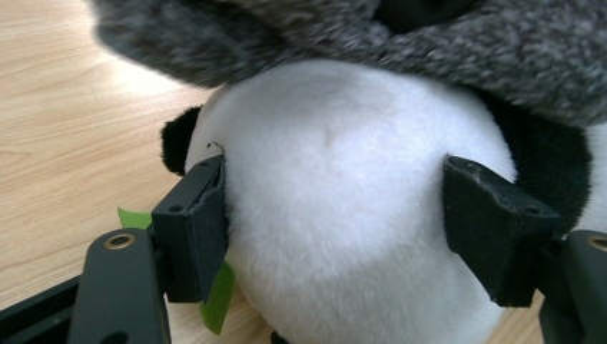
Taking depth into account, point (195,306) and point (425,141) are 0.126 m apart.
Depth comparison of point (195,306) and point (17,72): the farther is point (17,72).
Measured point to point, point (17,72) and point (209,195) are 0.217 m apart.
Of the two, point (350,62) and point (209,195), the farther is point (350,62).
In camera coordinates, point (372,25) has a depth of 0.099 m.
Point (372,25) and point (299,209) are 0.063 m apart.
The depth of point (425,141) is 0.088 m.
